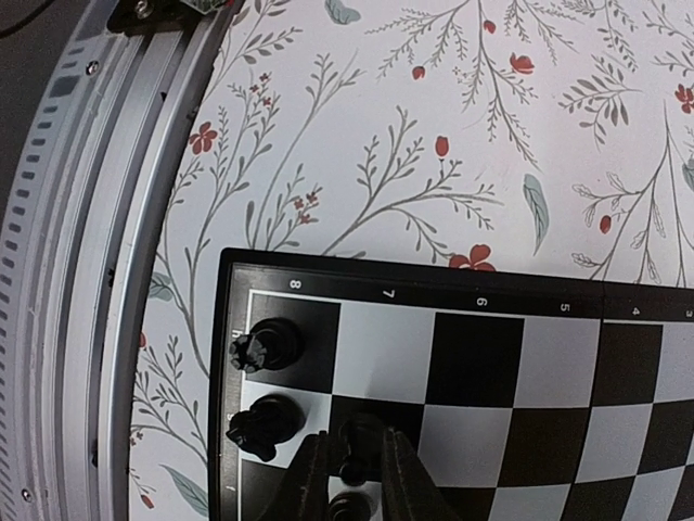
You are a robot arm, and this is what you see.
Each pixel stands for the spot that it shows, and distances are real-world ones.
The Euclidean distance from the point at <313, 216> to the point at <124, 408> measures 13.0cm.
The point at <647, 97> lies at a distance from the point at <106, 343> of about 29.4cm.
From the lens, the point at <106, 343> is about 14.9cm away.
Measured from the camera, the farther of the point at <653, 203> and the point at <285, 490> is the point at <653, 203>.
